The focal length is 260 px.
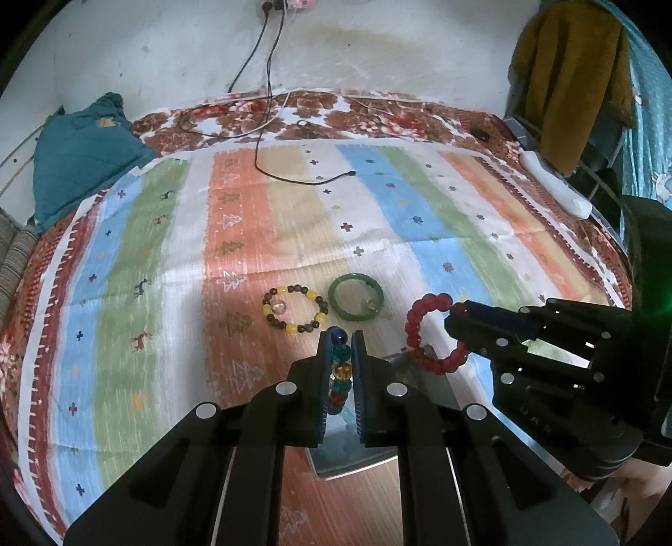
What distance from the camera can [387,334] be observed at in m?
0.315

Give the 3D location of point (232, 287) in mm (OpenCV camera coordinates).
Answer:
(-143, 13, 322)

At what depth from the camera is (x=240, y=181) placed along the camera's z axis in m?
0.471

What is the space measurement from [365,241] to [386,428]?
0.357m

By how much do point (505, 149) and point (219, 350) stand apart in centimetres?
121.6

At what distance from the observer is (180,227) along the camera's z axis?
0.372 metres

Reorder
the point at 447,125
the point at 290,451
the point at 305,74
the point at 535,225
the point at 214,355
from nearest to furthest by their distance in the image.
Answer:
the point at 290,451 < the point at 214,355 < the point at 535,225 < the point at 305,74 < the point at 447,125

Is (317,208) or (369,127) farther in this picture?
(369,127)

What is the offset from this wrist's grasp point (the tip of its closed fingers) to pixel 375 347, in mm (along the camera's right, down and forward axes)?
(42, 50, 171)

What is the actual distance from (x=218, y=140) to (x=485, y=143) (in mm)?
998

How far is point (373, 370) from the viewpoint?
0.090 m

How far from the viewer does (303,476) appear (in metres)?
0.195

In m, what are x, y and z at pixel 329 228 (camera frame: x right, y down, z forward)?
(-0.018, -0.080, 0.418)

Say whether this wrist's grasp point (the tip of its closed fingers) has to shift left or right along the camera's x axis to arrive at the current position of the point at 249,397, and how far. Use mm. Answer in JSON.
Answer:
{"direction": "left", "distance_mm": 94}

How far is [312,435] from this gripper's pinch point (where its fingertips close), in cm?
6.8

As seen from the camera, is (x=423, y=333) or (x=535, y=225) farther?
(x=535, y=225)

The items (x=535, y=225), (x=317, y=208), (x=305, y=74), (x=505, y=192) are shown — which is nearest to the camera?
(x=317, y=208)

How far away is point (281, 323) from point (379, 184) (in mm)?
372

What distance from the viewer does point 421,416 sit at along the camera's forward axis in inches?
2.51

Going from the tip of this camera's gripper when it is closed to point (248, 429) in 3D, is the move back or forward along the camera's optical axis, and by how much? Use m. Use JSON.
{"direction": "back", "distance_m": 0.073}

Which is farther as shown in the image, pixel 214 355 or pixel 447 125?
pixel 447 125

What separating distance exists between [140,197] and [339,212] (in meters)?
0.433

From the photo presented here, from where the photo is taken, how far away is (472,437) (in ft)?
0.174

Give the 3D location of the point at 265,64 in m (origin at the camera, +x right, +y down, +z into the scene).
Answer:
(-0.266, -0.752, 0.654)

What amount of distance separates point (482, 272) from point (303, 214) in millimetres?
330

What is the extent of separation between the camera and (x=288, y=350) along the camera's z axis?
283 millimetres

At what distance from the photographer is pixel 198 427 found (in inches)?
2.21
